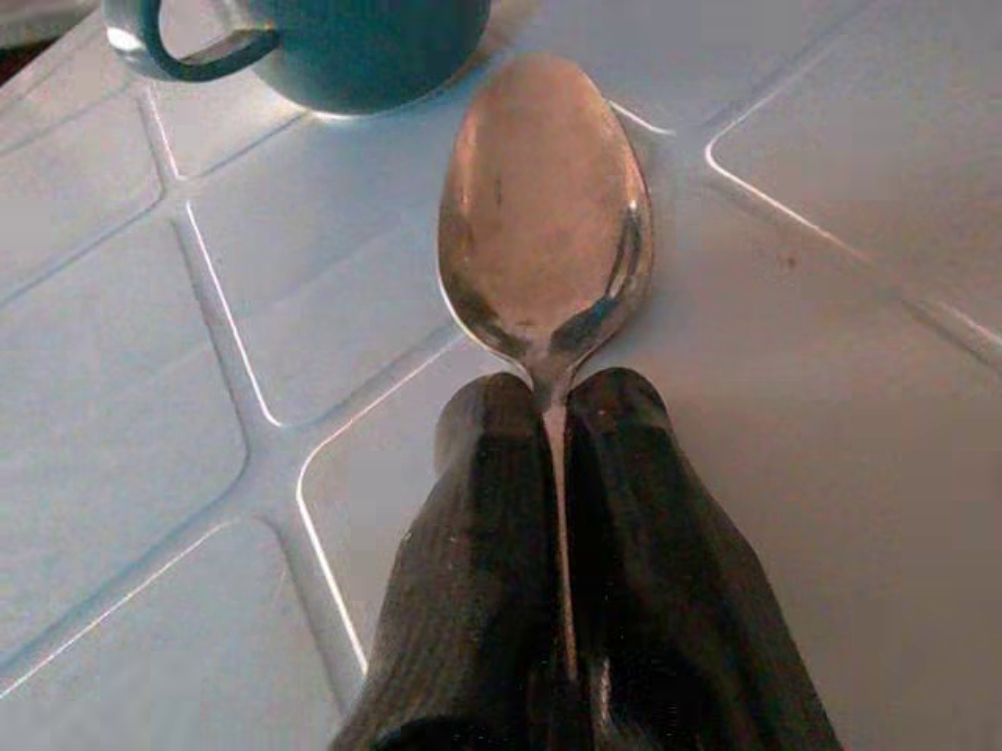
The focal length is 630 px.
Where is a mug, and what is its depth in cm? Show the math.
Location: (335, 55)
Endpoints: (122, 57), (467, 57)
Span in pixels = 467 − 122 = 345 px
Actual span ≈ 7.5 cm
Distance from the camera = focal length × actual span ÷ span in pixels = 630 × 7.5 ÷ 345 = 13.7 cm
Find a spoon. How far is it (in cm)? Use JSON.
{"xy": [544, 215], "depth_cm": 11.7}
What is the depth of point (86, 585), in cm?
11.2
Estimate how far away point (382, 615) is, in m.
0.061
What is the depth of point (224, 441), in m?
0.123
